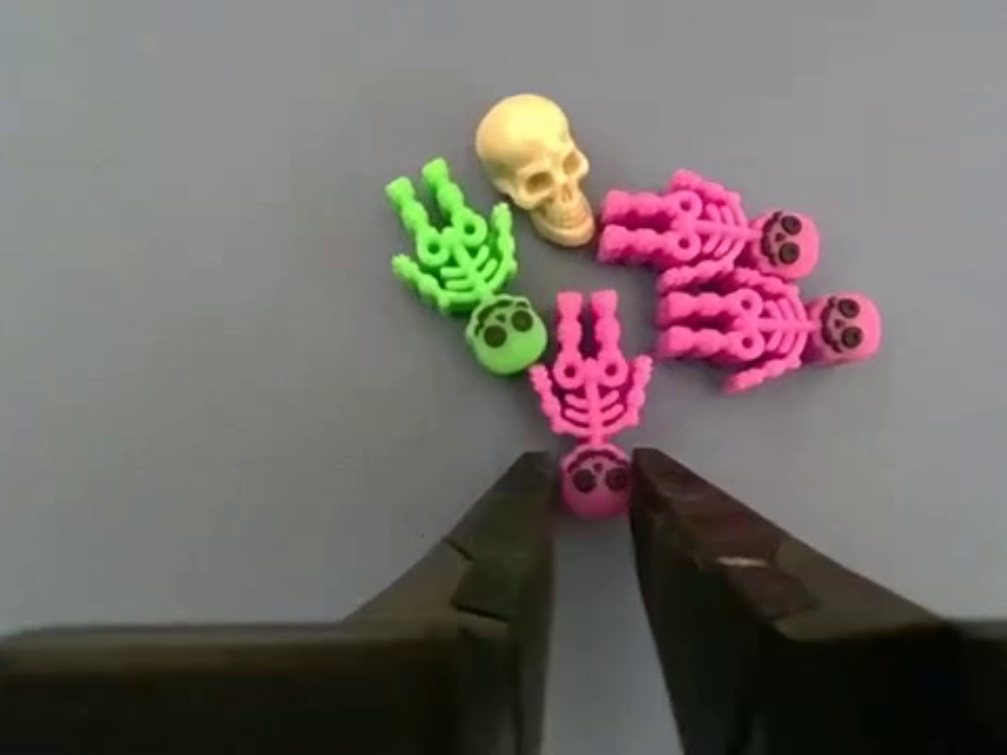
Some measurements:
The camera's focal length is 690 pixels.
gripper opening for the cream skull: 1.4 cm
length (the cream skull): 2.5 cm
real distance the pink skeleton located at (590, 395) to the cream skull located at (536, 143): 4.0 cm
